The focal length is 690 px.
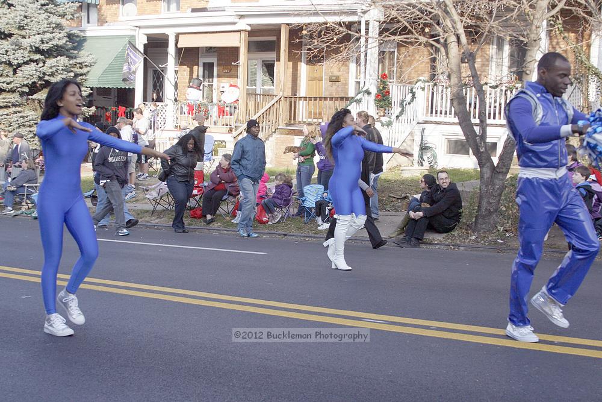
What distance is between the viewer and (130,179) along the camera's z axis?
59.4ft

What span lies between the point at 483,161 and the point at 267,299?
238 inches

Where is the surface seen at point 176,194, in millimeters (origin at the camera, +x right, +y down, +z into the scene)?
(-2395, -116, 13336)

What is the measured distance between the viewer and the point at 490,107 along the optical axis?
19578 millimetres

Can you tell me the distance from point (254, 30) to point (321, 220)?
14183 mm

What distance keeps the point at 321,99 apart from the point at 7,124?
11264 millimetres

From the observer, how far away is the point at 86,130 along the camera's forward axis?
5867 millimetres

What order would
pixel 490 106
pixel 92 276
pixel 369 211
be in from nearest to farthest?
pixel 92 276 < pixel 369 211 < pixel 490 106

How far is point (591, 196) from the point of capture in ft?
35.8

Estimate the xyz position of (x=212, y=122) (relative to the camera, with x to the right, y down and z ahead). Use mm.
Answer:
(-3129, -2758, 24391)

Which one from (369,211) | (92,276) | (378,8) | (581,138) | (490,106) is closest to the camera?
(581,138)

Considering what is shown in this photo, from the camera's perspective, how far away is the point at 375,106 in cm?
2036

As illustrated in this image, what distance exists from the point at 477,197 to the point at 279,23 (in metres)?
12.6

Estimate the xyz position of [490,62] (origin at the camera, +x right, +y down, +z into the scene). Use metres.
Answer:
(5.78, -4.21, 21.14)

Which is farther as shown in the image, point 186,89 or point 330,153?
point 186,89

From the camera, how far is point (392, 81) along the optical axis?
853 inches

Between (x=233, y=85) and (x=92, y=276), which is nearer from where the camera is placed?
(x=92, y=276)

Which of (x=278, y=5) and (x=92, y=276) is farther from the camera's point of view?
(x=278, y=5)

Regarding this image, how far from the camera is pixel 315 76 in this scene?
971 inches

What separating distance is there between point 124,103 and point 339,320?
26.3 metres

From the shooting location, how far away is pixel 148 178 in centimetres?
2080

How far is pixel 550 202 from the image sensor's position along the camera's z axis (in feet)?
17.9

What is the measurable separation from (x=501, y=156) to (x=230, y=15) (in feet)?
47.3
